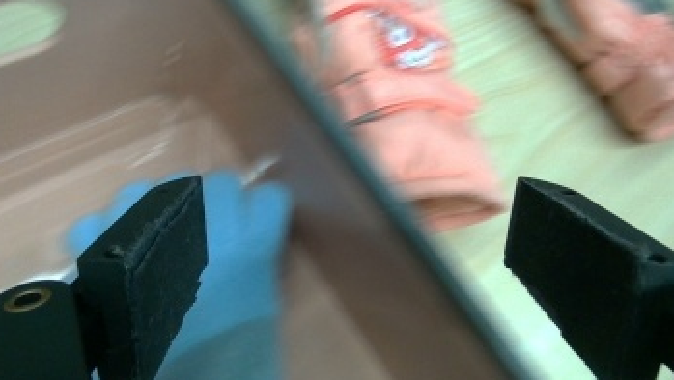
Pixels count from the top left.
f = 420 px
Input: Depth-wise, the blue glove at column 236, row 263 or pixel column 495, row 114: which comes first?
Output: blue glove at column 236, row 263
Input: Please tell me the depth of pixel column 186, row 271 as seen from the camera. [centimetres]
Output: 9
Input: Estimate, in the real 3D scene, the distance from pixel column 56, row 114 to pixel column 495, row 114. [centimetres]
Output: 24
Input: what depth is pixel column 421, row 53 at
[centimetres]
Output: 23
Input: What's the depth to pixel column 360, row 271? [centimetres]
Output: 17
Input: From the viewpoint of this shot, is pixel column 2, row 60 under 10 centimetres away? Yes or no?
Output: no
